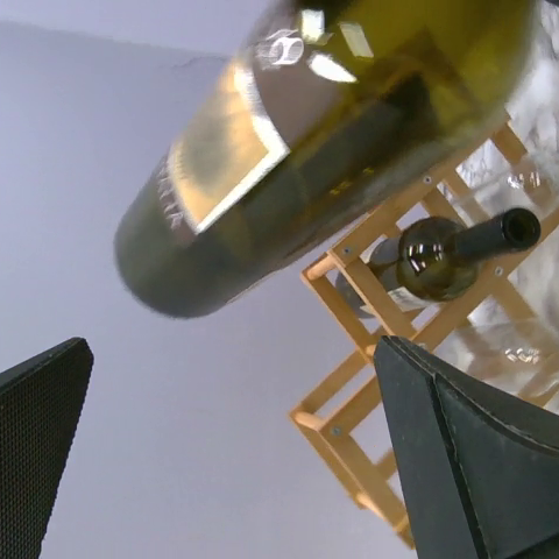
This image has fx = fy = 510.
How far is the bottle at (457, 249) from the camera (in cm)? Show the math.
True span ~ 6.0 cm
Edge pixels: (439, 217), (474, 281)
Span in the image = sqrt((474 - 439)**2 + (281 - 217)**2) = 73 px
Distance from the camera = focal length * true span / span in the image = 510 * 6.0 / 73 = 41.9 cm
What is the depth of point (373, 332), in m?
0.553
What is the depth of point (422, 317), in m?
0.455
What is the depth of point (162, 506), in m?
0.599
